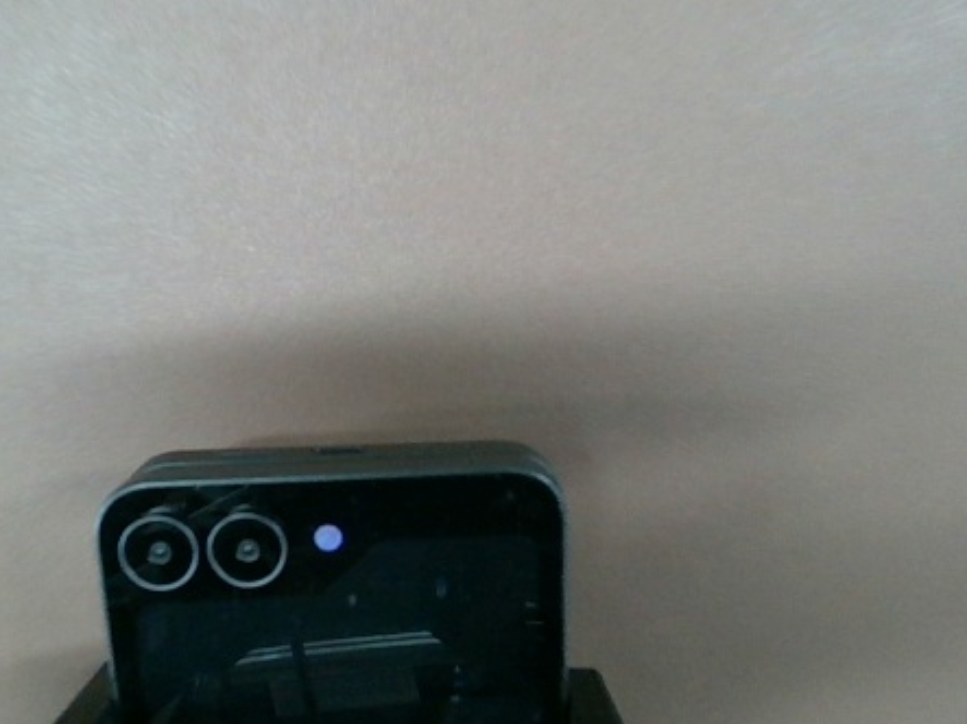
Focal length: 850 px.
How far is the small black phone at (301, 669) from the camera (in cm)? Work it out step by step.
Actual size ≈ 7.0 cm
Edge pixels: (114, 672), (563, 666)
Apparent size = √((563 − 114)² + (672 − 666)²) = 449 px
Distance from the camera = focal length × actual size / apparent size = 850 × 7.0 / 449 = 13.3 cm
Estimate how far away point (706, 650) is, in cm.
18.0
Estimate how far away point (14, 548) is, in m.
0.163
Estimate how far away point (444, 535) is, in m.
0.128
